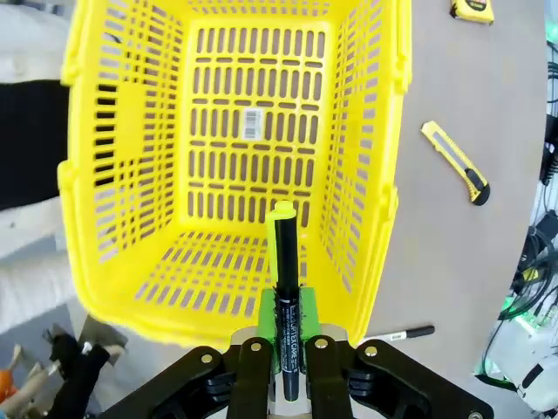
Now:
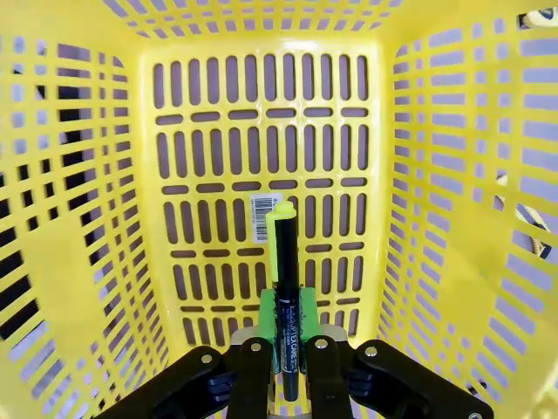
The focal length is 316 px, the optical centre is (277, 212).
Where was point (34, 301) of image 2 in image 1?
[114, 112]
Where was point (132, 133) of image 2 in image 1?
[181, 64]
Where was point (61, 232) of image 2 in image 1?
[136, 91]
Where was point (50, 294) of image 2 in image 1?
[122, 115]
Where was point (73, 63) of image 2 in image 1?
[157, 16]
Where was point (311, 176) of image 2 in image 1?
[283, 100]
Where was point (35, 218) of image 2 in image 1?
[127, 77]
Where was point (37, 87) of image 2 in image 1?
[141, 21]
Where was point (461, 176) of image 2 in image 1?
[352, 83]
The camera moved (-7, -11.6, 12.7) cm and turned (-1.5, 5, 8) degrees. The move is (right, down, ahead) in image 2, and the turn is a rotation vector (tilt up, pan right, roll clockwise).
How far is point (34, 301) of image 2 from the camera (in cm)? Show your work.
Match in image 1: (114, 112)
Lens distortion: too large to triangulate
Estimated depth ≈ 11.1 cm
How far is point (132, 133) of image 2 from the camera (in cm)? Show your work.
Match in image 1: (181, 64)
Lens distortion: too large to triangulate
Estimated depth ≈ 21.1 cm
